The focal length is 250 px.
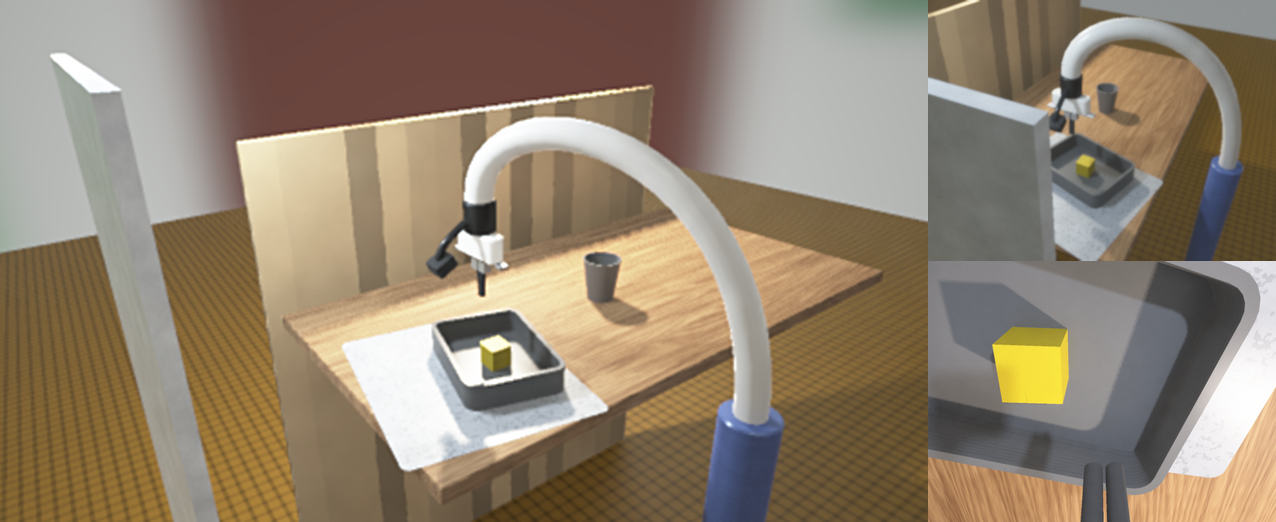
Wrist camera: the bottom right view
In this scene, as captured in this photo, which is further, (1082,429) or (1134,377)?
(1082,429)

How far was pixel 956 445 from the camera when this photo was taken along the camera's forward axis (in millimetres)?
192

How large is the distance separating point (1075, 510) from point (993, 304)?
23.3 cm

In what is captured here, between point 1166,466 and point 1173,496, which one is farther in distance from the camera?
point 1173,496

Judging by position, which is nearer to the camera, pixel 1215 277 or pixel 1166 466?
pixel 1215 277

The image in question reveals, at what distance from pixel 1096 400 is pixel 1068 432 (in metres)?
0.043

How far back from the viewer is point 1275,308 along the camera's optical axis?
0.183 meters

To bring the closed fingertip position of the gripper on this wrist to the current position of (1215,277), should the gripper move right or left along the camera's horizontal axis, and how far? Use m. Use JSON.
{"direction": "right", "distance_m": 0.057}

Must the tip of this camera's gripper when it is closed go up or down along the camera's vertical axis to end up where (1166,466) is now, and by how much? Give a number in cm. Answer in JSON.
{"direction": "down", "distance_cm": 2.7}

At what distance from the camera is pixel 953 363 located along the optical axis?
19.7cm

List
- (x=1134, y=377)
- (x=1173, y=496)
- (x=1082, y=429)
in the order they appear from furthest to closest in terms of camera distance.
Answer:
1. (x=1173, y=496)
2. (x=1082, y=429)
3. (x=1134, y=377)

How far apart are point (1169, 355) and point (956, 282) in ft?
0.520

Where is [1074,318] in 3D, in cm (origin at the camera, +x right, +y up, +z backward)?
(-2.0, 5.3, -18.1)

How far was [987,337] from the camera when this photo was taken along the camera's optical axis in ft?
0.615

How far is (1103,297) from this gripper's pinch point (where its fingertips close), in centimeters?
12.3

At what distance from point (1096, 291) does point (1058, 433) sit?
0.127 metres

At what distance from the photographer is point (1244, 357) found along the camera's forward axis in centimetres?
20.1

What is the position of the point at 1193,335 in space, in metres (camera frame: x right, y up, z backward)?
(0.068, 0.042, -0.189)

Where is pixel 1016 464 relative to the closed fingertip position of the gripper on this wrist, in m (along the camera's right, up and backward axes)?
(-0.067, -0.026, -0.097)

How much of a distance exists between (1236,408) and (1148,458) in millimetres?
90

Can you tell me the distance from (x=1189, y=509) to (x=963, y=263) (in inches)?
12.52

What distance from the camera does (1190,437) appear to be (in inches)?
9.43

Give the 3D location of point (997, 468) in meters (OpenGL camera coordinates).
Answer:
(-0.080, -0.059, -0.192)

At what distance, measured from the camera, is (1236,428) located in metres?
0.235

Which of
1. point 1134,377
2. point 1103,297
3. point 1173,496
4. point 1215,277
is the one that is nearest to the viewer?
point 1215,277

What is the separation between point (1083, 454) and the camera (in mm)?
223

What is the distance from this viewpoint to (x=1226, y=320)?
15.4 cm
